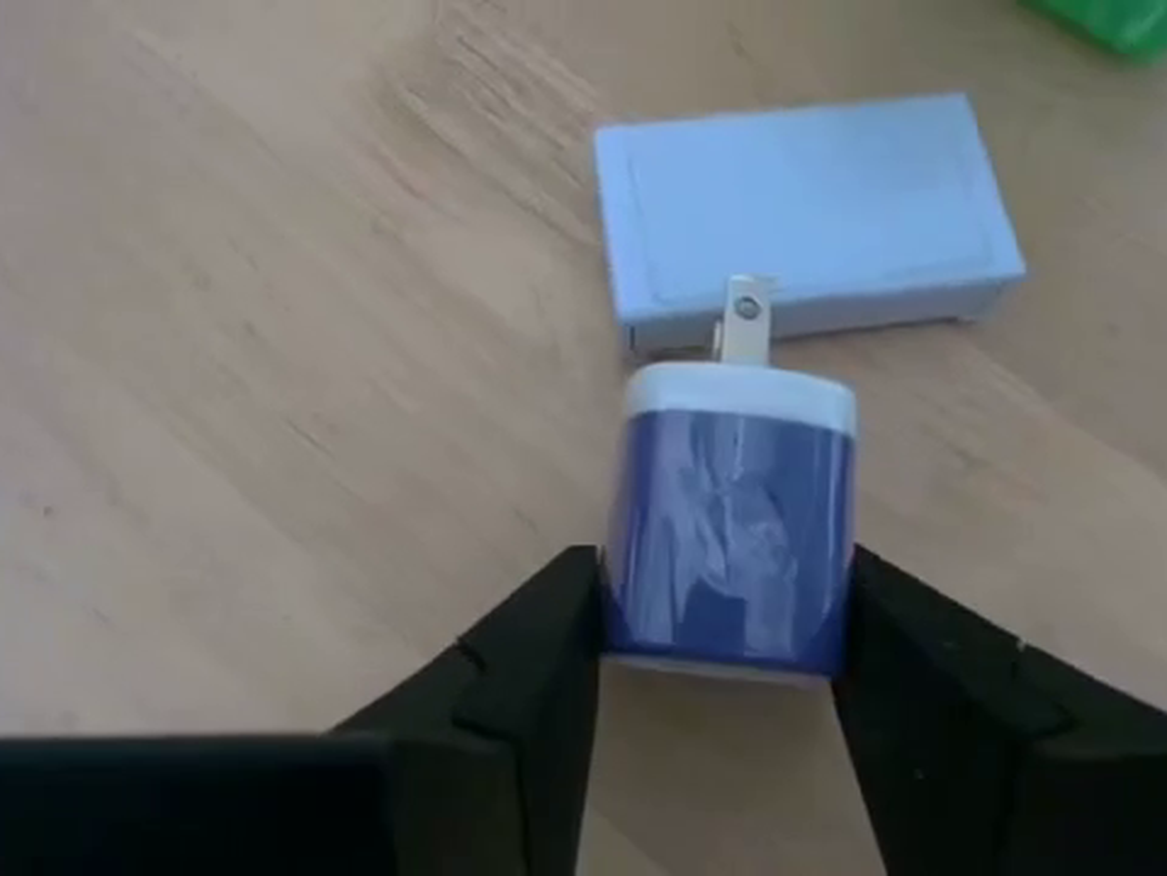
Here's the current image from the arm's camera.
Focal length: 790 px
(1) Tell me whether the white block located at (835, 198) is left or right of the green block located at (1139, 40) in the image.
Solution: left
(2) Starting from the green block located at (1139, 40), which way in the image do you go to reach the white block located at (835, 198): up or down?
Solution: down
(3) Is the width of the white block located at (835, 198) under 0.02 metres? Answer yes or no.
Solution: No
